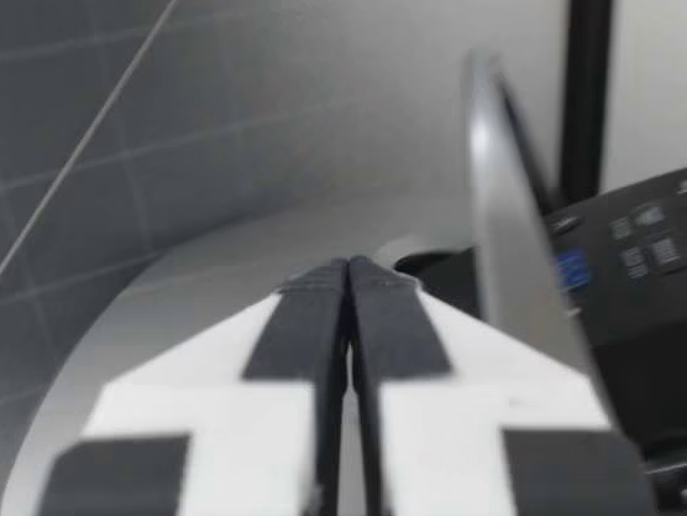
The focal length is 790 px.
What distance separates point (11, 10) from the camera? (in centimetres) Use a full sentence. From the viewpoint of this photo, point (11, 10) is 28.3 centimeters away.
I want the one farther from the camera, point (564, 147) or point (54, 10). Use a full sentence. Between point (54, 10) and point (564, 147), the one that lies farther from the camera is point (564, 147).
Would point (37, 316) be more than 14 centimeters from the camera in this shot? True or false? true
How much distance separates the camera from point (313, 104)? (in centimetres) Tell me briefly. Point (313, 104) has a depth from the camera of 35.9 centimeters.
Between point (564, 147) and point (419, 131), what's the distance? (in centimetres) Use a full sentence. In the real scene, point (564, 147) and point (419, 131) are separated by 9.0 centimeters, point to point.
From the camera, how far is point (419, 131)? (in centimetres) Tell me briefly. Point (419, 131) lies at roughly 39.4 centimeters from the camera.
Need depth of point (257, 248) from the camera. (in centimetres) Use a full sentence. As far as I can tell, point (257, 248) is 35.1 centimeters from the camera.
